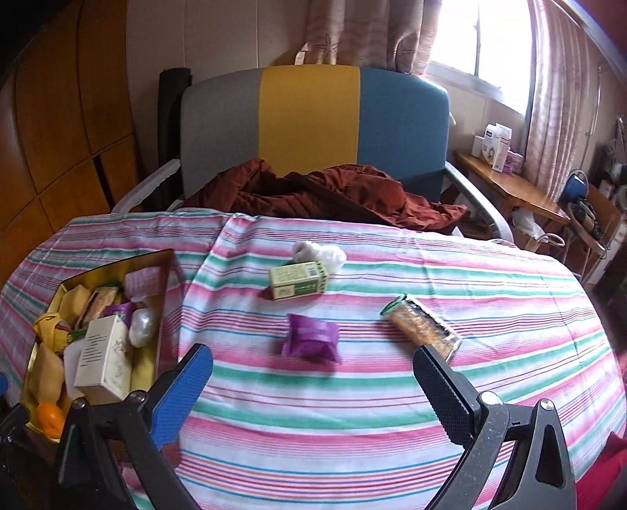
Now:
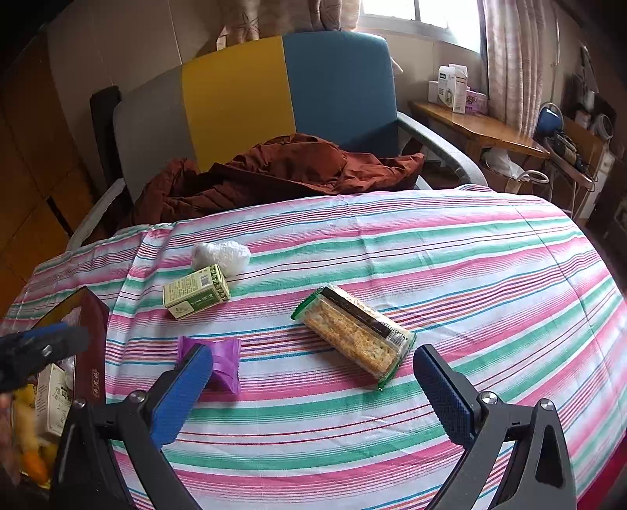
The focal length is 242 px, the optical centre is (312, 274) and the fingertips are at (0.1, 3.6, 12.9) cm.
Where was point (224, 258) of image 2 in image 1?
[326, 258]
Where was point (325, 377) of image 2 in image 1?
[403, 360]
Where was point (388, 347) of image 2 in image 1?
[447, 343]
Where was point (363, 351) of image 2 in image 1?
[432, 343]
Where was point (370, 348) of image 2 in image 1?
[436, 342]
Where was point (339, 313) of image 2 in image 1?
[416, 315]
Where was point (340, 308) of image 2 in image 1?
[417, 311]
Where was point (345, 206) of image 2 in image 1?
[411, 239]
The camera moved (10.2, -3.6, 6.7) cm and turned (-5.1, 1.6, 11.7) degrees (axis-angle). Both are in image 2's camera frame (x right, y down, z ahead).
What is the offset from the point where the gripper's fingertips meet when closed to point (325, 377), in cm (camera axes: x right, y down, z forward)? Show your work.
In image 1: (403, 360)
Lens distortion: too large to triangulate
Estimated depth ~ 19.6 cm
Right of the camera ~ 1.2 cm
Down from the camera ~ 9.0 cm
Offset = (right, down, depth) - fingertips = (1.2, 9.0, 19.6) - (0.1, 3.6, 12.9) = (1.1, 5.4, 6.7) cm
Between the fingers? no
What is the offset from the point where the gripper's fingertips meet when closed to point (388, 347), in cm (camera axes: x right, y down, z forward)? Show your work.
In image 1: (447, 343)
Lens distortion: too large to triangulate
Estimated depth ~ 19.1 cm
Right of the camera ~ 6.4 cm
Down from the camera ~ 6.2 cm
Offset = (right, down, depth) - fingertips = (6.4, 6.2, 19.1) - (0.1, 3.6, 12.9) = (6.3, 2.6, 6.2) cm
Between the fingers? no
